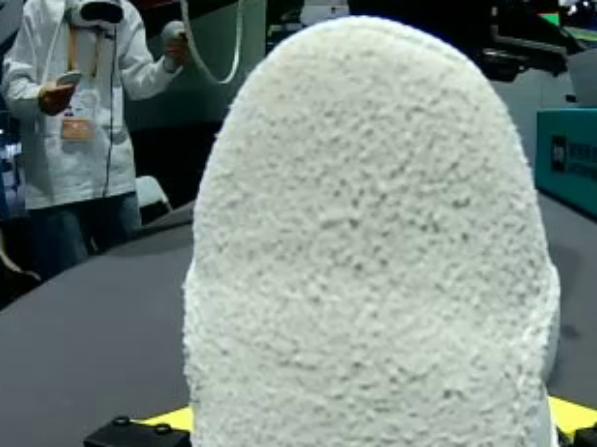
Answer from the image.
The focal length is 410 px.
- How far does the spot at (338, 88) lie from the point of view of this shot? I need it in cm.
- around 6.2cm
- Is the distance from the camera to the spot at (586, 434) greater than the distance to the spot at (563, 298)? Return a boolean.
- false
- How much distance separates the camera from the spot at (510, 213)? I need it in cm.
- around 5.6cm
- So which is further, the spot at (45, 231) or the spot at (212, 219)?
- the spot at (45, 231)
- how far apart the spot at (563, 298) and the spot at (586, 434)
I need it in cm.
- around 20.9cm
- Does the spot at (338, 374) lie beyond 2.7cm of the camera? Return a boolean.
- true
